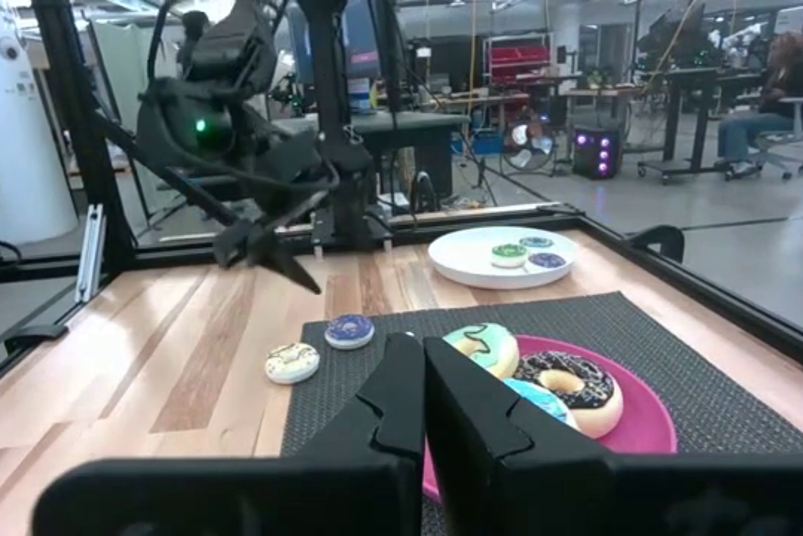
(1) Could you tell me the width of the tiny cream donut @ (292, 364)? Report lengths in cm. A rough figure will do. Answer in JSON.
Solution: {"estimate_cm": 5}
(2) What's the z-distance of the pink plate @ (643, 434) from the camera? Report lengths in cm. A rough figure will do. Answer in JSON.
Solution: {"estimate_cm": 31}
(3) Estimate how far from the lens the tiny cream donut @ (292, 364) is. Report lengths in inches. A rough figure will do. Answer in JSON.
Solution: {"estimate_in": 17}
